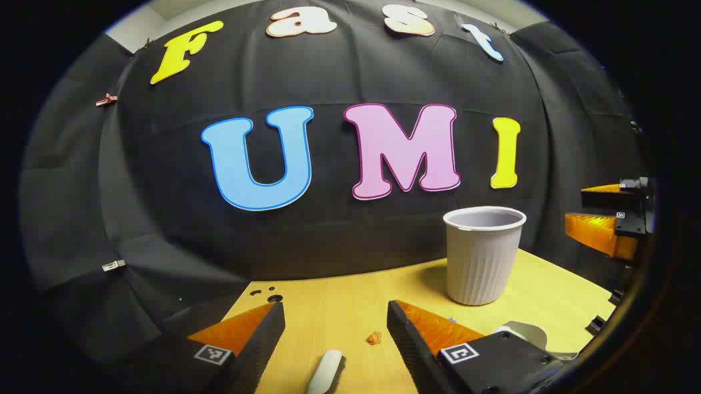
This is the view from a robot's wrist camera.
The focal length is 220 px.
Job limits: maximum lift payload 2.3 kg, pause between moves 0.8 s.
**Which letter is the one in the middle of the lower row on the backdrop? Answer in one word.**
M

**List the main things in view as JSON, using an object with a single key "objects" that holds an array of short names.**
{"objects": ["gripper fingers", "ribbed bin", "table", "black cloth backdrop", "colorful letters", "small orange scrap", "white-topped object"]}

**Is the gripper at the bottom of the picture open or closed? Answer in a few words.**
It is open.

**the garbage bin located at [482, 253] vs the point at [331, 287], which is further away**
point at [331, 287]

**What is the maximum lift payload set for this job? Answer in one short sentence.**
The maximum lift payload is 2.3 kg.

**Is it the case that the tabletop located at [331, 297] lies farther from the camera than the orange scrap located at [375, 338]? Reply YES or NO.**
YES

